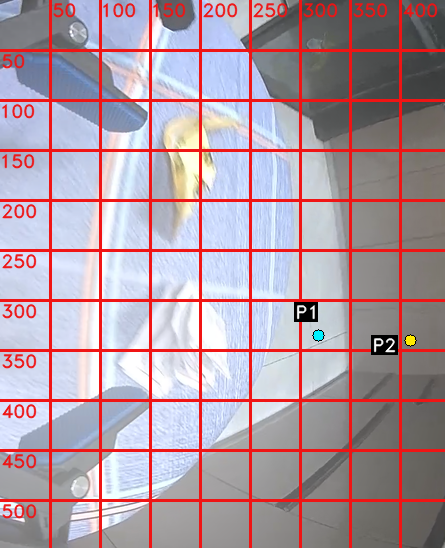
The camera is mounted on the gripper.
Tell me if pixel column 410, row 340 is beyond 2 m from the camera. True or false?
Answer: false
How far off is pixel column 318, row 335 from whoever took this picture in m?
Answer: 1.36
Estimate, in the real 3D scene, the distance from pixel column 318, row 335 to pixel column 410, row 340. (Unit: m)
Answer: 0.45
